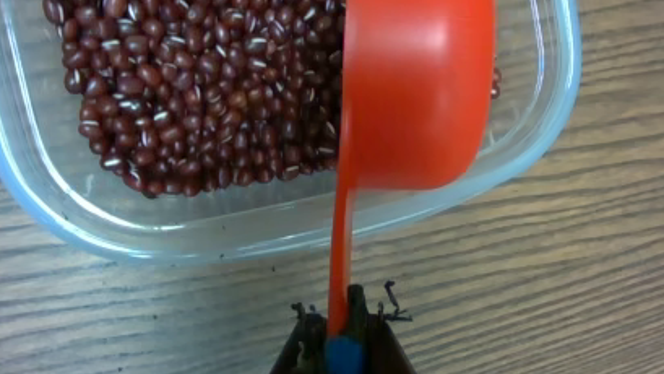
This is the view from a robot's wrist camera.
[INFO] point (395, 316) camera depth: 22 cm
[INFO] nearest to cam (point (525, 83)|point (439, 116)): Point (439, 116)
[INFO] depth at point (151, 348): 21 cm
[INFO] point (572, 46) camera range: 15 cm
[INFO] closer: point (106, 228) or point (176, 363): Point (106, 228)
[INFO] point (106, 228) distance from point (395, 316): 13 cm
